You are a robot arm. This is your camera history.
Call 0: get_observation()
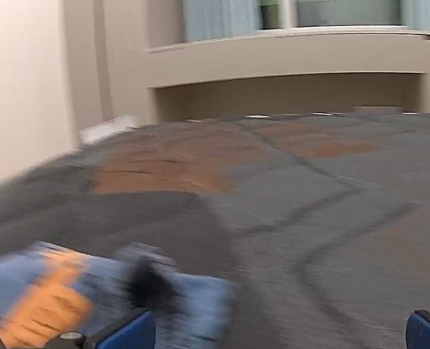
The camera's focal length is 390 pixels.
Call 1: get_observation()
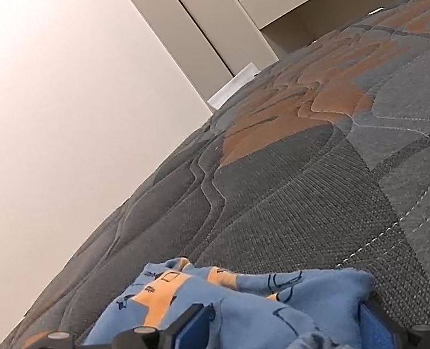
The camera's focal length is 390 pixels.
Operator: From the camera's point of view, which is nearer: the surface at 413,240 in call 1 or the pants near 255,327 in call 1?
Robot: pants near 255,327 in call 1
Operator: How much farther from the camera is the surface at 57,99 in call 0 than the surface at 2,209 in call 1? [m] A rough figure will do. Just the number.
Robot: 0.7
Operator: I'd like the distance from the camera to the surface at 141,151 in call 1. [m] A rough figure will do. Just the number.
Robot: 1.9
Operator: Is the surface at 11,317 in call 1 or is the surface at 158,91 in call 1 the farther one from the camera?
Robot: surface at 158,91 in call 1
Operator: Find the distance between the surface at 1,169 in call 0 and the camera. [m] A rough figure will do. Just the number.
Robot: 1.7
